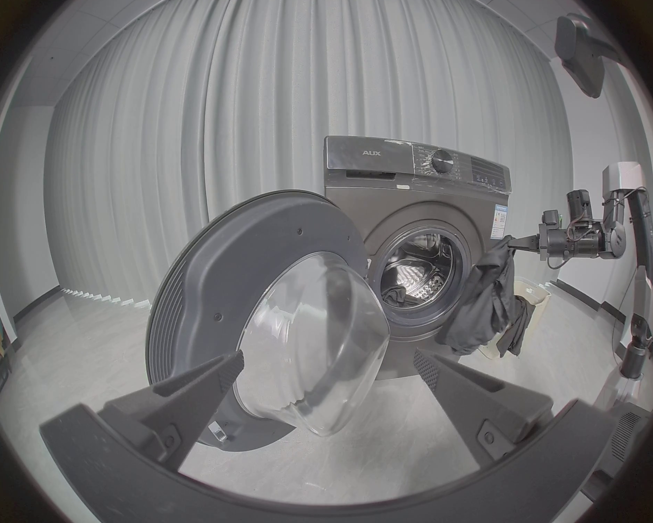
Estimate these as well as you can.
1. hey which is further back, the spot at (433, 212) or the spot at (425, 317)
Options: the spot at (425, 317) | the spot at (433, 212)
the spot at (425, 317)
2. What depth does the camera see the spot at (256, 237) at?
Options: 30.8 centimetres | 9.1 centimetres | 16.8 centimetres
16.8 centimetres
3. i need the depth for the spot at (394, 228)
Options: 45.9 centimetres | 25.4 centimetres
45.9 centimetres
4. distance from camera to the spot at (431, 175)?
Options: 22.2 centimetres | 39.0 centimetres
39.0 centimetres
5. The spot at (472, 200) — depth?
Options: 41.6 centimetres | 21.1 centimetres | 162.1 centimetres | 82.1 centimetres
41.6 centimetres
